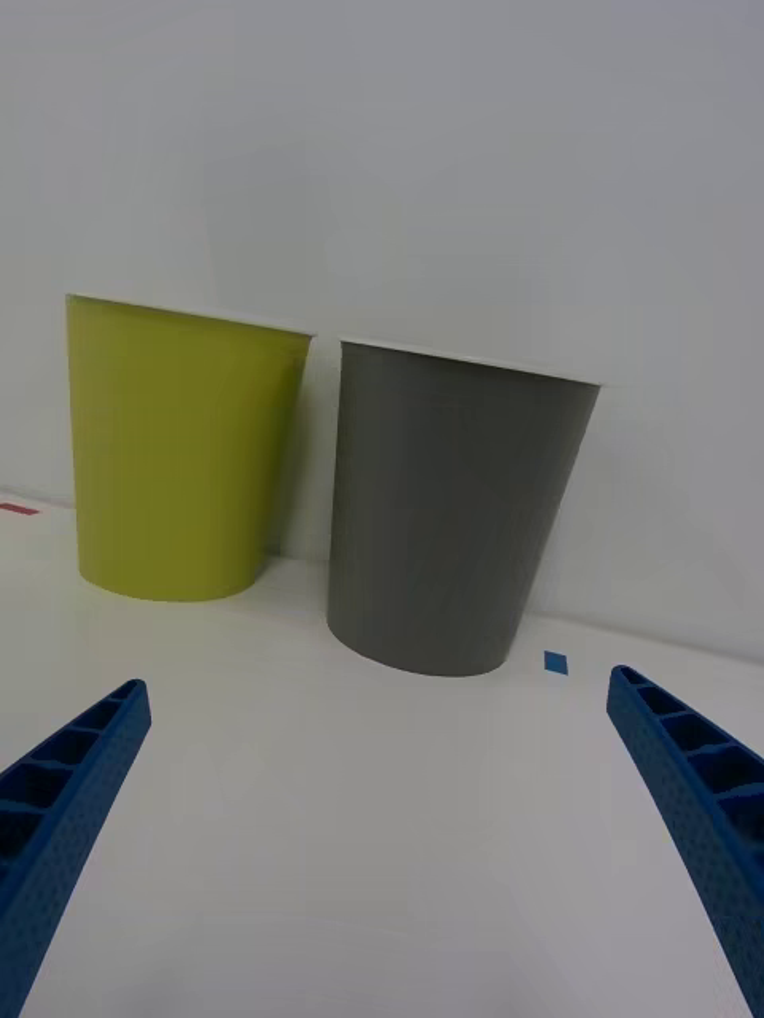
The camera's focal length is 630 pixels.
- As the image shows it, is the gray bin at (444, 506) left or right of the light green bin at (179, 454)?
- Right
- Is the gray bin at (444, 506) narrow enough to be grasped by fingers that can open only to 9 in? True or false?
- True
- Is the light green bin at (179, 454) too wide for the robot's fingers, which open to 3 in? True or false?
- True
